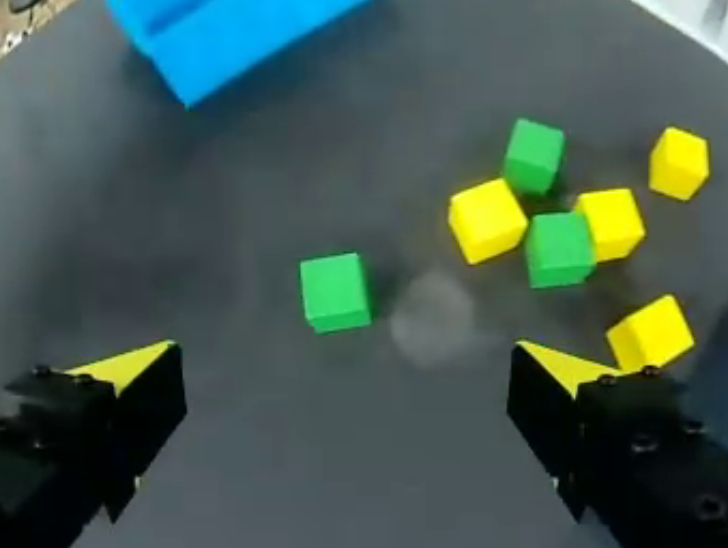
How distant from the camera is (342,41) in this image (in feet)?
1.057

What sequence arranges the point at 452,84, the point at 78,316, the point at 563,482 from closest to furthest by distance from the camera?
the point at 563,482 → the point at 78,316 → the point at 452,84

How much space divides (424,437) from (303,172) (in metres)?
0.172

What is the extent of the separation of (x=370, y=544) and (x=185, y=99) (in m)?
0.314

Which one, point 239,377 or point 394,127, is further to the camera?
point 394,127

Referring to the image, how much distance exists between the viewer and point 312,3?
0.305 metres

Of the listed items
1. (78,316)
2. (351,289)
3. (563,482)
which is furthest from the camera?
(78,316)

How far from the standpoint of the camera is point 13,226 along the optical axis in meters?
0.293

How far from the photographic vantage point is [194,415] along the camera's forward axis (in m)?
0.231

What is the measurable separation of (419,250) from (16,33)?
2857 mm

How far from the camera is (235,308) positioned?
25.1 centimetres

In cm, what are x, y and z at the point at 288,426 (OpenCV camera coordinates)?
(-3.8, 8.0, 22.5)

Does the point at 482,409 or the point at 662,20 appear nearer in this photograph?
the point at 482,409

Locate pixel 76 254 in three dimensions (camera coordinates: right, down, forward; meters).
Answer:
(-0.203, -0.005, 0.276)

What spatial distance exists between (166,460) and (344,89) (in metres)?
0.269

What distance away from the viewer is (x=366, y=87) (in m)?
0.301

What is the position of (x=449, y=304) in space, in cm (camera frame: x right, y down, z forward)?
(4.5, 1.7, 23.9)

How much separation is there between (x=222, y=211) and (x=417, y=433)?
175mm

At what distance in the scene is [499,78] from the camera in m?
0.291

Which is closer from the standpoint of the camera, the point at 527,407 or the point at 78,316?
the point at 527,407

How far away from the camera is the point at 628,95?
272 mm

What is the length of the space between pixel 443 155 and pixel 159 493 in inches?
10.36

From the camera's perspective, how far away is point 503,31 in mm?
309
